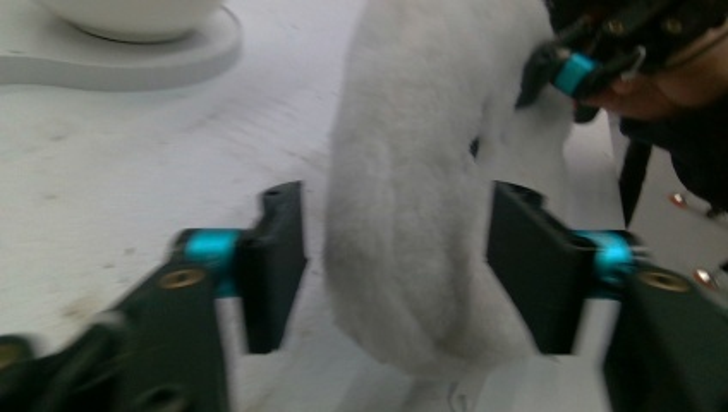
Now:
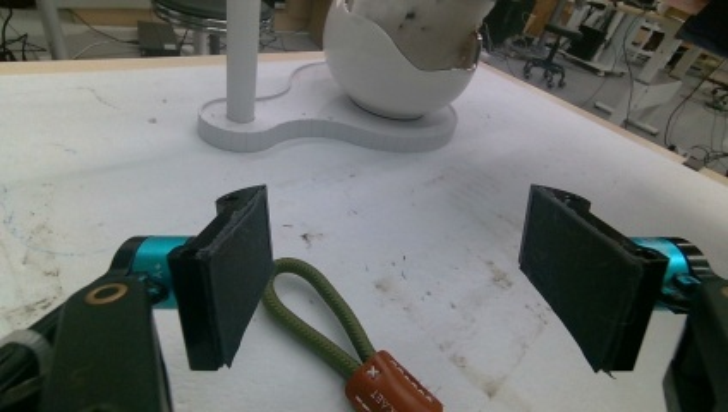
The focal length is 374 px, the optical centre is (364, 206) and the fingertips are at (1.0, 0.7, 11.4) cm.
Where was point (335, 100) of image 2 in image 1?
[41, 24]
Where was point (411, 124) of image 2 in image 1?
[172, 47]
